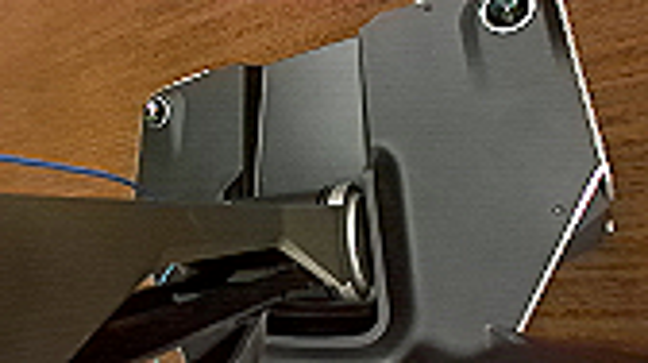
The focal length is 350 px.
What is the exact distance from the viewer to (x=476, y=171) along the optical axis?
15.13 inches

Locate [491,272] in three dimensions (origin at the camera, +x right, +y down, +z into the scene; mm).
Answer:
(176, 95, 364)

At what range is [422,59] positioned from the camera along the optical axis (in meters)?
0.43

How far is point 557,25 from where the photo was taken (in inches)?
14.92

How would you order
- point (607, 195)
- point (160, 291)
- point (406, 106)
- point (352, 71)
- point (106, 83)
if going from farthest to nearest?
point (106, 83) → point (352, 71) → point (406, 106) → point (607, 195) → point (160, 291)

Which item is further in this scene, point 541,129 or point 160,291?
point 541,129

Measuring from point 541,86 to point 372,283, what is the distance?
28.4 cm

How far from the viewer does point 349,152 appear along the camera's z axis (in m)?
0.47

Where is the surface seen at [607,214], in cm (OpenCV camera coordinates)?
(27.2, 3.2, 33.3)

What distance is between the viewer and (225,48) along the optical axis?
87.9cm

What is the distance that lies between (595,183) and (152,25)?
42.76 inches

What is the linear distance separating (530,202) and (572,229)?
4.7 centimetres

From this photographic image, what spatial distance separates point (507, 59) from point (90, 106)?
1.18 m

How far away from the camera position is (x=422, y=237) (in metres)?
0.39

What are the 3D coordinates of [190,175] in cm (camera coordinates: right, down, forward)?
(-20.7, -0.9, 54.6)

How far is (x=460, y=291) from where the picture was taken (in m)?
0.38

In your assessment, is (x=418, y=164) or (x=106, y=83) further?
(x=106, y=83)

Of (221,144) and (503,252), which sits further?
(221,144)

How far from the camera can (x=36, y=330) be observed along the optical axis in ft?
0.50

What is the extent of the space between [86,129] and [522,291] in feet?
4.05

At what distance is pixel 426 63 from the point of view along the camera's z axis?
429 millimetres

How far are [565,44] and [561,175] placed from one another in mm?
144

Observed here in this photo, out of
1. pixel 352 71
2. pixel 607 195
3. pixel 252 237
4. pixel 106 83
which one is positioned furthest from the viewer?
pixel 106 83
